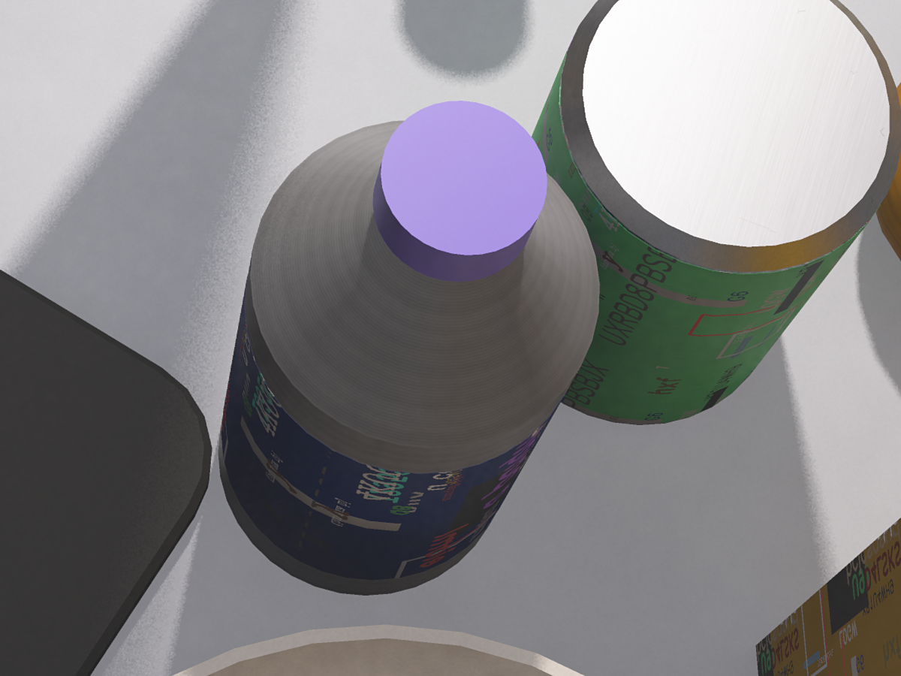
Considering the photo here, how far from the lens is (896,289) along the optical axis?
24.82 inches

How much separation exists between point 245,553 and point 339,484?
82 mm

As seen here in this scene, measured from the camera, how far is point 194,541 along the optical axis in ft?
1.91

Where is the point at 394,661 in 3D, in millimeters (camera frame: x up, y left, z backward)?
(-70, 12, -534)

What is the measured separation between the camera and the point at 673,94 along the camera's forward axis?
0.52m

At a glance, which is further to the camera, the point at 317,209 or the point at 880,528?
the point at 880,528

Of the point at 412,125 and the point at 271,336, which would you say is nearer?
the point at 412,125

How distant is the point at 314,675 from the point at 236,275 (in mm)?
117

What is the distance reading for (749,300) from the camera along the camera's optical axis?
0.53 m

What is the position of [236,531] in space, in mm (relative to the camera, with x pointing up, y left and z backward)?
(-46, 50, -584)

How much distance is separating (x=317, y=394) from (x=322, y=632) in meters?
0.07

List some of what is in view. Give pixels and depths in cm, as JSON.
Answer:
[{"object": "can", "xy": [712, 183], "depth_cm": 51.0}]

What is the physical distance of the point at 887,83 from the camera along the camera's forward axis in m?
0.53

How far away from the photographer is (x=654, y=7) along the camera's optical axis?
1.714ft

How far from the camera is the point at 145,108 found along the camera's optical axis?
61.8 cm

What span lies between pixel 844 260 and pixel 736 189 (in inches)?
5.05

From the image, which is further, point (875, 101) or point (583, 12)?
point (583, 12)

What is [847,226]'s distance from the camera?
0.51 metres
